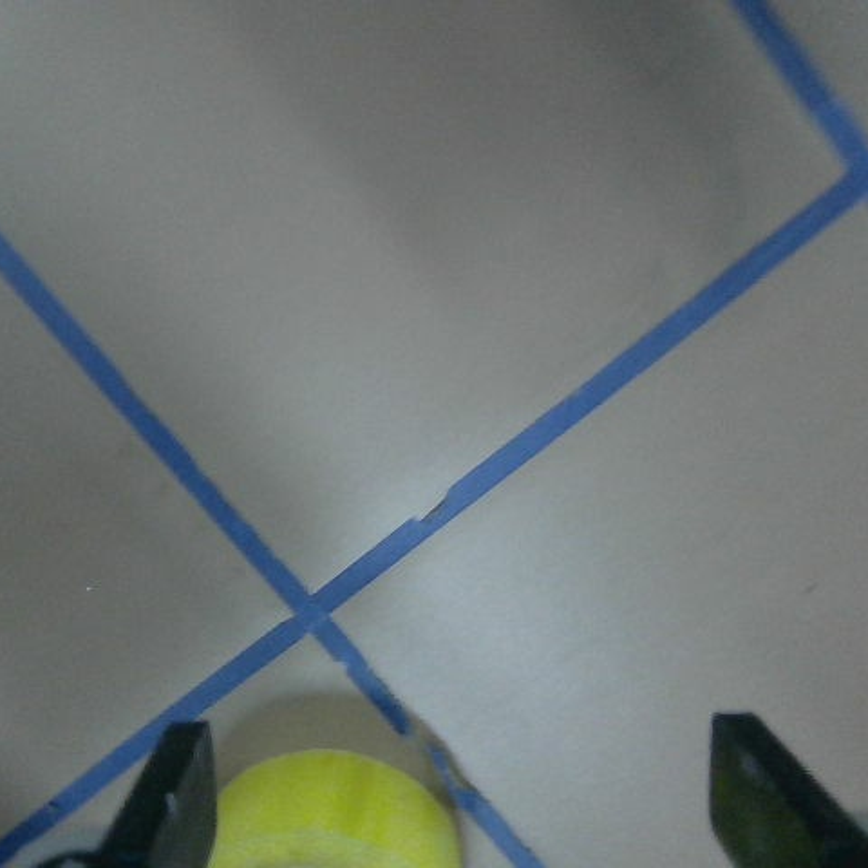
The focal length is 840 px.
Query: Is the gap between the fingertips and the tape located at (311, 809) smaller than 22 centimetres?
Result: Yes
